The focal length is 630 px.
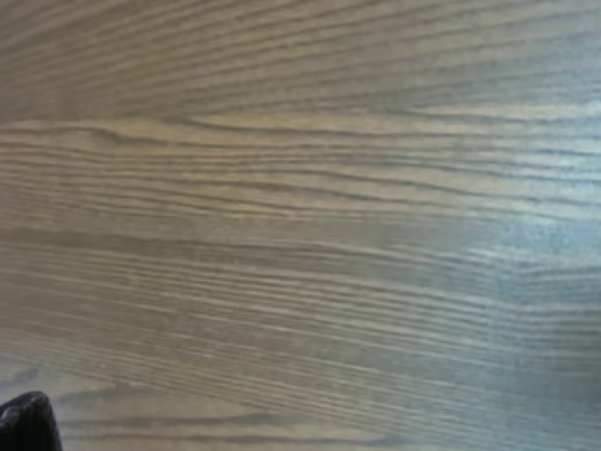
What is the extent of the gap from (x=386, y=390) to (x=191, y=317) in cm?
12.5

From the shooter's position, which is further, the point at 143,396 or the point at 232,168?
the point at 143,396

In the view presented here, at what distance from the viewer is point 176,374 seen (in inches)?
14.94

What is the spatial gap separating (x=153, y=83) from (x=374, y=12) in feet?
0.489

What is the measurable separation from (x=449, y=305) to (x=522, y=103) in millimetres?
102

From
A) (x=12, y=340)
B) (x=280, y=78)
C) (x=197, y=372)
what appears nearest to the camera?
(x=280, y=78)

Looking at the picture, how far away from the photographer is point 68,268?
0.423 metres

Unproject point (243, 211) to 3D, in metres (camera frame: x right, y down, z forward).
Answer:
(-0.031, -0.008, 0.358)

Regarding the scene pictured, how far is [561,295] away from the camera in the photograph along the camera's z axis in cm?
27.5

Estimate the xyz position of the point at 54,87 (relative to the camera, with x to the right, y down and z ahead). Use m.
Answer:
(-0.164, -0.093, 0.431)

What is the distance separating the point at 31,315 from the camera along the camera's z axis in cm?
43.9

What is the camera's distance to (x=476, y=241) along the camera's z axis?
11.54 inches

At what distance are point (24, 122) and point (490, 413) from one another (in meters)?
0.356

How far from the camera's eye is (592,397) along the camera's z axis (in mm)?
268

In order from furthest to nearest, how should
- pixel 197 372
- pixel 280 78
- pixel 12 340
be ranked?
pixel 12 340 → pixel 197 372 → pixel 280 78

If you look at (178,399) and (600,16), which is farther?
(178,399)

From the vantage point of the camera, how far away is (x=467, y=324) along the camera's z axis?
0.295 metres

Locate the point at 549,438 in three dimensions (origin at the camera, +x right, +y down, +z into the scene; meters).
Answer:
(0.113, 0.096, 0.277)

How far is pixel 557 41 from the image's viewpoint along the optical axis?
27.5cm

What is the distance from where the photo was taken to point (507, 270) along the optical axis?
0.286 m

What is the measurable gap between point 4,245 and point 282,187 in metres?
0.225

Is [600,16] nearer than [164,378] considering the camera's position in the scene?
Yes

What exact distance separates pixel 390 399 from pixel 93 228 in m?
0.220
